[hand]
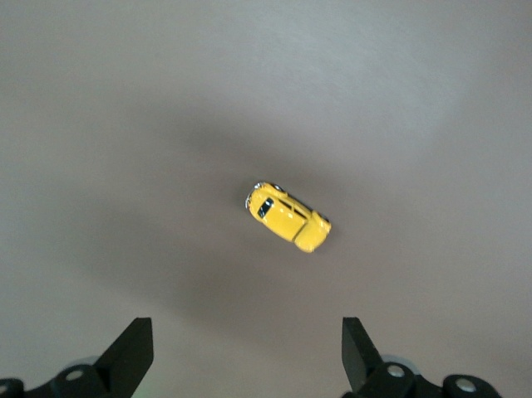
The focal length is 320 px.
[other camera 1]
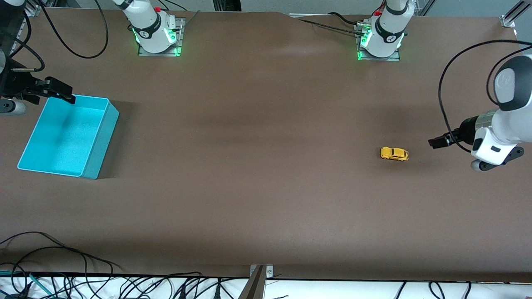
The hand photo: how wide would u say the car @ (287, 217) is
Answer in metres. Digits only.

0.048

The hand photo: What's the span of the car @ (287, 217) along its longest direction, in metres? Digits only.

0.105

